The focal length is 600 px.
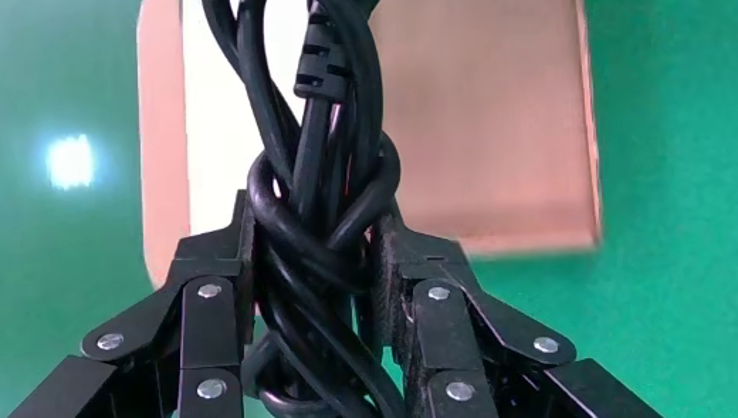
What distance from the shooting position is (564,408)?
4.10 inches

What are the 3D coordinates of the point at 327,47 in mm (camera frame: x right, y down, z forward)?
(-10, -37, 138)

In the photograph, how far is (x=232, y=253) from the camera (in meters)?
0.131

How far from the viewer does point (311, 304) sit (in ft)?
0.460

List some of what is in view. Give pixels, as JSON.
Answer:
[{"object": "cord", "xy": [325, 216]}]

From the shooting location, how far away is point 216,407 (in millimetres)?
87

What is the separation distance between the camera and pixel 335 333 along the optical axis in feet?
0.459

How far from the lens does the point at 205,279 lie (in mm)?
116

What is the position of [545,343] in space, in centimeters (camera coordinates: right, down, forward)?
(3.0, 2.3, 11.3)

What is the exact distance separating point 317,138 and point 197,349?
6.1 centimetres

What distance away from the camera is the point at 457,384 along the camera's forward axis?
99 millimetres

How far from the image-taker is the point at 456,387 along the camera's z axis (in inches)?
3.86
